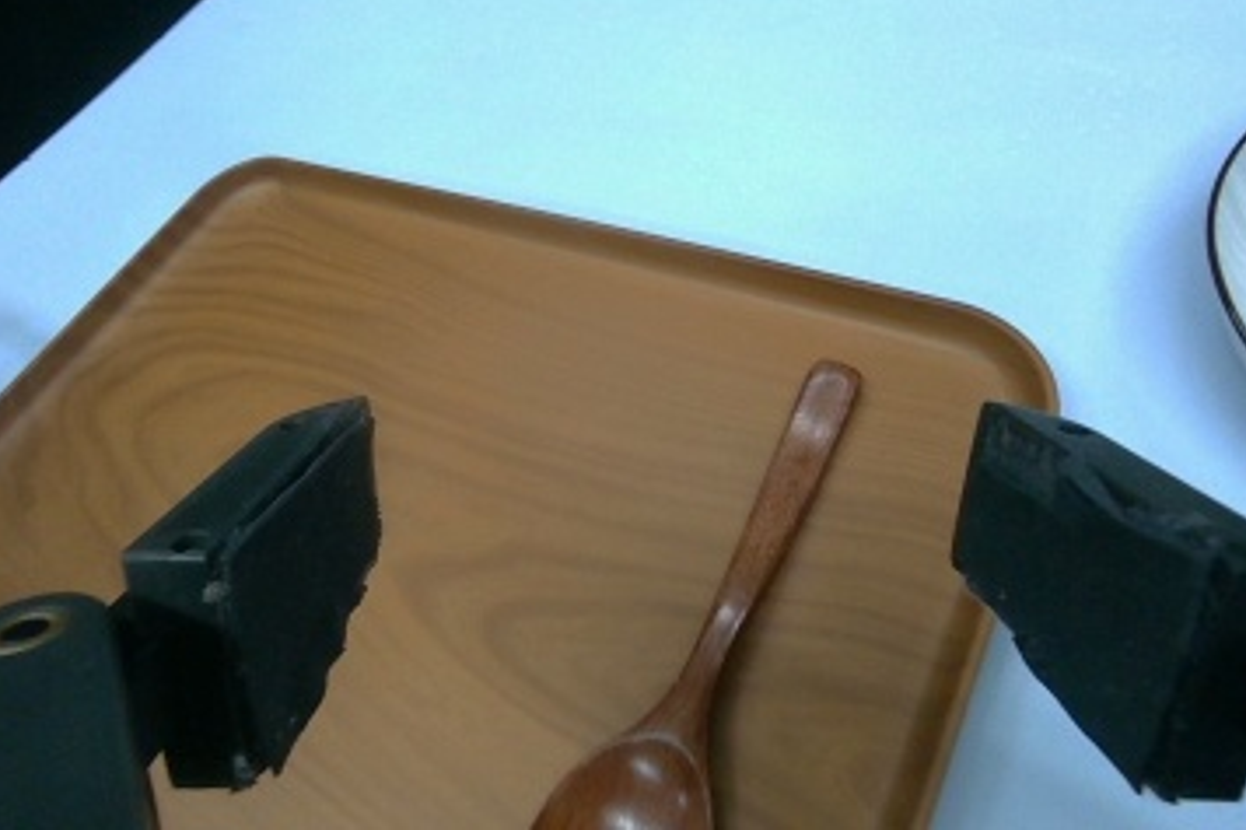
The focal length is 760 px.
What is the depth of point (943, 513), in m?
0.202
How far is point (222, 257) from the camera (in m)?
0.357
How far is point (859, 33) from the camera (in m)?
0.325
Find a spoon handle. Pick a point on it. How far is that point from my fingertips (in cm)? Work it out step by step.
Where the fingertips would meet: pixel (649, 467), depth ~ 11.2 cm
Spoon handle: pixel (831, 386), depth ~ 23.0 cm
Forward = object depth - fingertip depth = 23.0 - 11.2 = 11.8 cm
Right of the fingertips ~ 6.5 cm
Down from the fingertips ~ -1.6 cm
Total distance = sqrt(forward**2 + right**2 + down**2) = sqrt(11.8**2 + 6.5**2 + (-1.6)**2) = 13.6 cm
